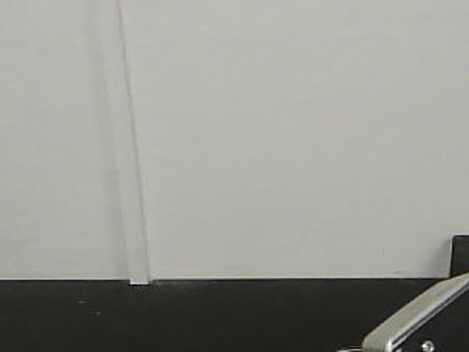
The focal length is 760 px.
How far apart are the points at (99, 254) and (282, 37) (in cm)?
39.4
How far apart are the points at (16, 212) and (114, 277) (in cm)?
15.7
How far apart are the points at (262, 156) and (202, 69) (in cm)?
13.4
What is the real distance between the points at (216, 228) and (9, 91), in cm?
31.4
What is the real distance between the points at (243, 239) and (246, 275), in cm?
5.5
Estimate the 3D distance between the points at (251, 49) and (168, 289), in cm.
34.9
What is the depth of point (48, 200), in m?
1.024
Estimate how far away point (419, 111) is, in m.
0.967
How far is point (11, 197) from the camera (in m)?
1.024
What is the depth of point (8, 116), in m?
0.974
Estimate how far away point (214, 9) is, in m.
0.915
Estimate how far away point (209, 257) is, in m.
1.059
